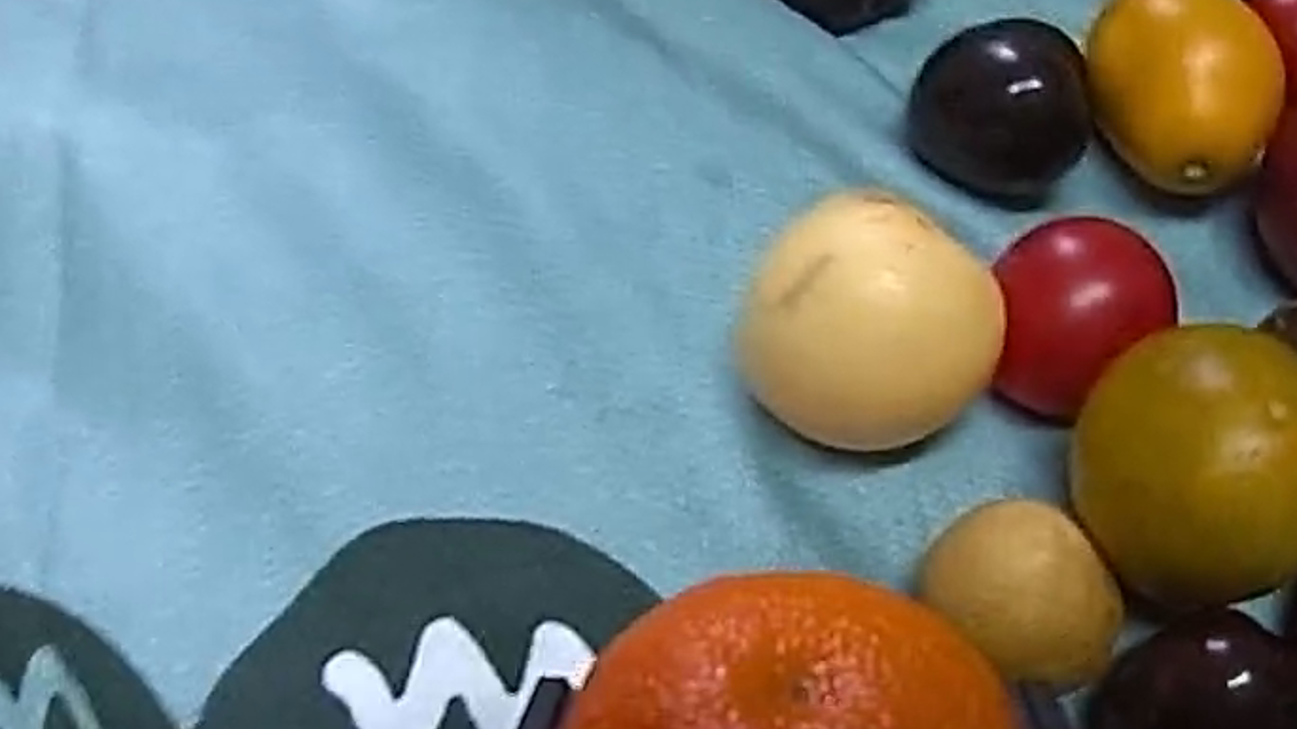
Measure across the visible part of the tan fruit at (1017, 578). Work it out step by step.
Real size ≈ 2.9 cm
Opposite edges: (955, 521), (1108, 662)
Size in pixels = √((1108 - 955)² + (662 - 521)²) = 208 px
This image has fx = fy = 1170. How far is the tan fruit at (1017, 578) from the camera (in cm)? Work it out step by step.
Distance from the camera = focal length · real size / size in pixels = 1170 · 2.9 / 208 = 16.3 cm
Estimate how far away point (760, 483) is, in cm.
17.2
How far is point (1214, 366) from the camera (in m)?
0.144
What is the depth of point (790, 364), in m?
0.158
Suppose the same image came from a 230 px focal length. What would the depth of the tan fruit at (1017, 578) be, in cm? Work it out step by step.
Distance from the camera = focal length · real size / size in pixels = 230 · 2.9 / 208 = 3.2 cm
